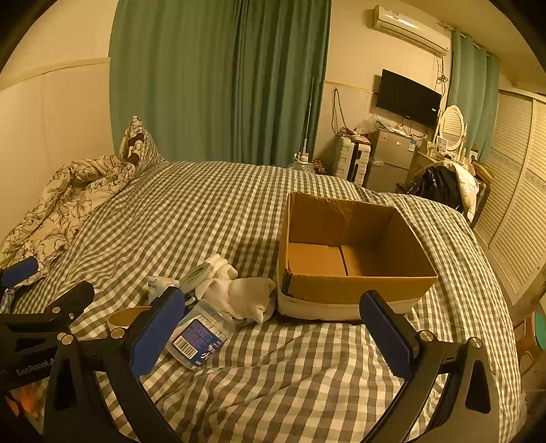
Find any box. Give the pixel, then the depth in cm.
(348, 251), 40.7 centimetres
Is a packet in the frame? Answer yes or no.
yes
